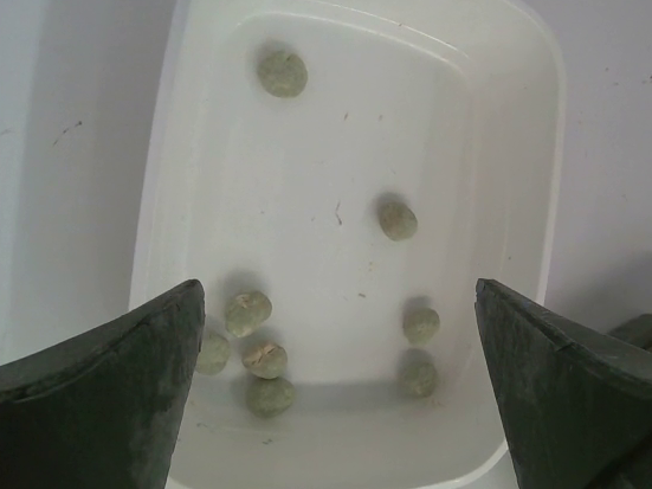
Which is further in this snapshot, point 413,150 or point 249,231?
point 413,150

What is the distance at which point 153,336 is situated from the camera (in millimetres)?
113

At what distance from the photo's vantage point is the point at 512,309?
0.380ft

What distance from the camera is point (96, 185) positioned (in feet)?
1.032

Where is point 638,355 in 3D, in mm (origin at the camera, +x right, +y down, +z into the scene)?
(58, 21, 83)

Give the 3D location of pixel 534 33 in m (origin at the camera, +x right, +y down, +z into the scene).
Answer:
(0.155, -0.156, 0.329)

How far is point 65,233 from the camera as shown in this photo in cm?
31.1

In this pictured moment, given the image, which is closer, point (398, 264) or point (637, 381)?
point (637, 381)

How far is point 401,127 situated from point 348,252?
0.369ft

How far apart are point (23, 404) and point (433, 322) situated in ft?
1.160

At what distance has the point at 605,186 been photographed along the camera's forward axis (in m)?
0.445

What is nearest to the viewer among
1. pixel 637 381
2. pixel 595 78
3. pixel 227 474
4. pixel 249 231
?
pixel 637 381

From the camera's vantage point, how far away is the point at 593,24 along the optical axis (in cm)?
42.8

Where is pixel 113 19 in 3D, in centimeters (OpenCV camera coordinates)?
(-14.3, -15.2, 31.0)

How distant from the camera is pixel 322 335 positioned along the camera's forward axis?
0.368 meters

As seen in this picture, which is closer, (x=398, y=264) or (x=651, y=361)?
(x=651, y=361)

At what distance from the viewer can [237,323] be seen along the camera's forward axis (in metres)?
0.345

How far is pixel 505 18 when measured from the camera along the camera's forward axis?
333 mm

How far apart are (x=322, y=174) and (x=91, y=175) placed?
0.530ft

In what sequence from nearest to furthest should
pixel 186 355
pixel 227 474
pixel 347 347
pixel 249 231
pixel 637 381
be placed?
pixel 637 381, pixel 186 355, pixel 227 474, pixel 249 231, pixel 347 347

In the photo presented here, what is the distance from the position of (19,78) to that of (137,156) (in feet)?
0.275

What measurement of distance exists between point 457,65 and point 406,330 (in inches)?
9.03

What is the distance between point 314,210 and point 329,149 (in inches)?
1.92
